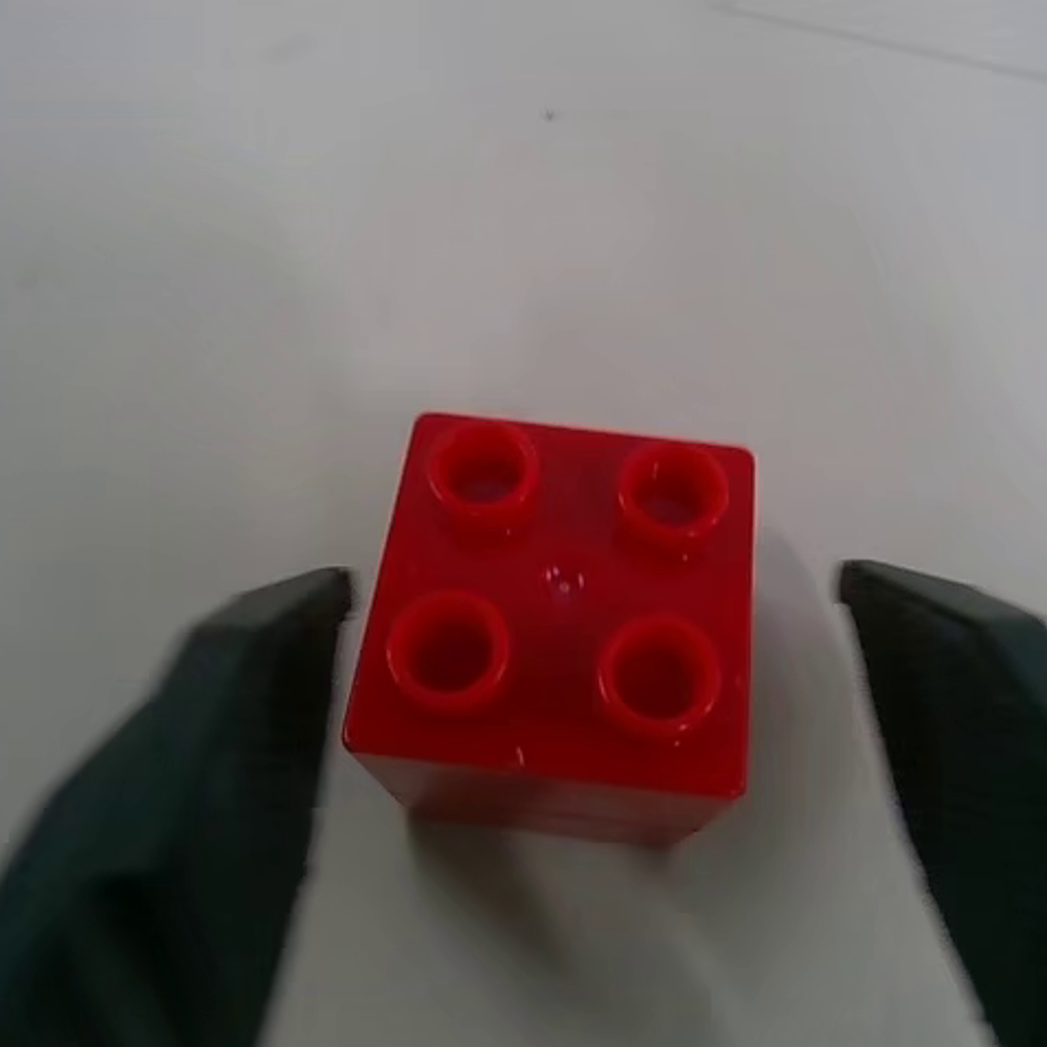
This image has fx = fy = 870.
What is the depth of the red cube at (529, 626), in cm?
8.1
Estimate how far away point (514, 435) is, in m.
0.09
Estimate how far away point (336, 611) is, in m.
0.10
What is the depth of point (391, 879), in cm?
9.9
